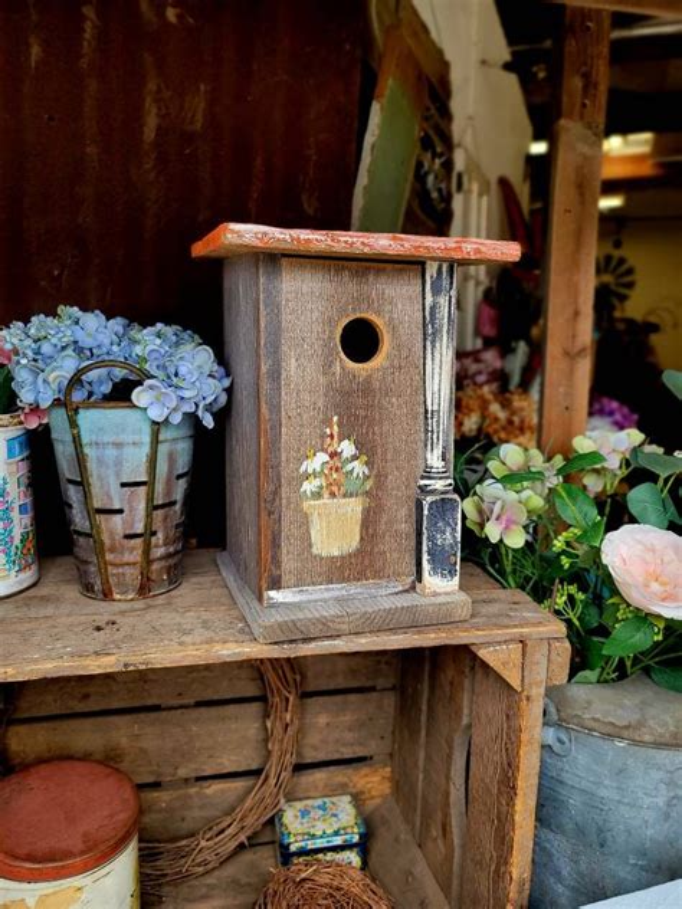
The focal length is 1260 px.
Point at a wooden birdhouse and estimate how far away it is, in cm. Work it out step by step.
Position in the image: (340, 426)
Endpoints: (340, 233), (343, 630)
Apparent size = √((343 − 340)² + (630 − 233)²) = 397 px
True size ≈ 30.7 cm
Distance from the camera = focal length × true size ÷ apparent size = 1260 × 30.7 ÷ 397 = 97.4 cm
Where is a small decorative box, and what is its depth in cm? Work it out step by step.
Position in the image: (321, 830)
Endpoints: (275, 826), (366, 833)
Apparent size = √((366 − 275)² + (833 − 826)²) = 91 px
True size ≈ 8.9 cm
Distance from the camera = focal length × true size ÷ apparent size = 1260 × 8.9 ÷ 91 = 123.2 cm
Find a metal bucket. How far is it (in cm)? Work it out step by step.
Position in the image: (124, 495)
Endpoints: (101, 363), (138, 596)
Apparent size = √((138 − 101)² + (596 − 363)²) = 236 px
True size ≈ 18.7 cm
Distance from the camera = focal length × true size ÷ apparent size = 1260 × 18.7 ÷ 236 = 99.8 cm
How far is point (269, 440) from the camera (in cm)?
95.0
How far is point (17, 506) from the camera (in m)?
1.008
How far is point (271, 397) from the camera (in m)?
0.947
